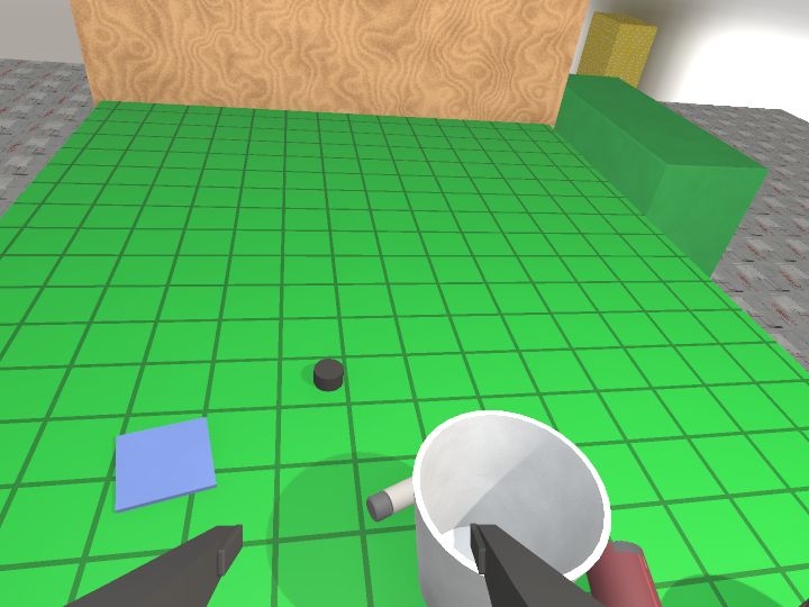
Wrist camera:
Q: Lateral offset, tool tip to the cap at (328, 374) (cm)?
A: Left by 3.9 cm
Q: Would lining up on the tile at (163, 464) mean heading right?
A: No
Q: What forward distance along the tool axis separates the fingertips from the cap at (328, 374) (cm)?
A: 25.1 cm
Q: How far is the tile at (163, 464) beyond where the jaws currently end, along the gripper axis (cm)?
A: 19.1 cm
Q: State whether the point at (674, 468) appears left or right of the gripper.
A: Right
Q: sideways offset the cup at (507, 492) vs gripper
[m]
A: Right by 0.073 m
